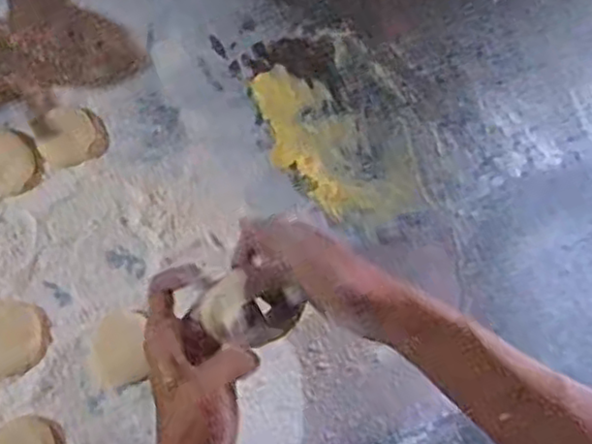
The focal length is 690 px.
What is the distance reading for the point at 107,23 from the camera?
0.672m

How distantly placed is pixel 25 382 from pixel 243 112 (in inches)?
12.22

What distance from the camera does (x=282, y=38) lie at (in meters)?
0.695

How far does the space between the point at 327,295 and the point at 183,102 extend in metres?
0.275

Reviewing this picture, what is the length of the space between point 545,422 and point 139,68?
0.464 m

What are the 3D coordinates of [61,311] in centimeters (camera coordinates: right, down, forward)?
(-20.2, 7.7, 58.2)

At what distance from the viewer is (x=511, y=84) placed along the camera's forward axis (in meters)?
0.694

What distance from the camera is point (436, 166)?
2.144 feet

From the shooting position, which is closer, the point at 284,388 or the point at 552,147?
the point at 284,388

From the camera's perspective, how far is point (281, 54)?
685 millimetres

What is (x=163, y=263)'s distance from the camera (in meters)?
0.602

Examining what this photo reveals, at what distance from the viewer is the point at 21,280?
0.584 meters

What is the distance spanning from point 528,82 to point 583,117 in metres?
0.060

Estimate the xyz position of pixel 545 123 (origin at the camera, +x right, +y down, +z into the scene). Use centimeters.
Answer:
(23.6, -9.5, 68.1)

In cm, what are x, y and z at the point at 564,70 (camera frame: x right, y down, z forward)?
(26.2, -15.1, 70.3)

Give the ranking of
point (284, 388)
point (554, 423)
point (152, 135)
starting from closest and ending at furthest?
1. point (554, 423)
2. point (284, 388)
3. point (152, 135)

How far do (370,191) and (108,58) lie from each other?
28.9 cm

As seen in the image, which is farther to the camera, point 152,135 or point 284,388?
point 152,135

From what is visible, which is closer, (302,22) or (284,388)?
(284,388)

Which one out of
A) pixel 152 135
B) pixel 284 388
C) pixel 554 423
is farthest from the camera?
pixel 152 135

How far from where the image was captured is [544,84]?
2.288ft

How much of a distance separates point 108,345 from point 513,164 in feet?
1.321

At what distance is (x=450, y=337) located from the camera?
1.543 feet
